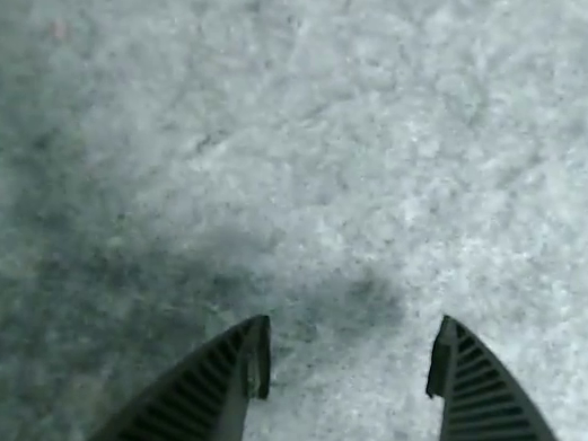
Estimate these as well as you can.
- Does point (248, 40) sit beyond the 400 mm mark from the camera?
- No
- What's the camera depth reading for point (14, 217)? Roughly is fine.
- Approximately 132 mm
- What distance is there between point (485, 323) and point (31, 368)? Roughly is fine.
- Approximately 118 mm
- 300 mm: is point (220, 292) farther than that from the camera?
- No
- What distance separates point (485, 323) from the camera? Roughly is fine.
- Approximately 138 mm
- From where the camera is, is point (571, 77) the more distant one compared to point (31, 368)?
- Yes
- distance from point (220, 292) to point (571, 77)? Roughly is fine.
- Approximately 120 mm
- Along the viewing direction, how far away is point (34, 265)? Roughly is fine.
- Approximately 131 mm
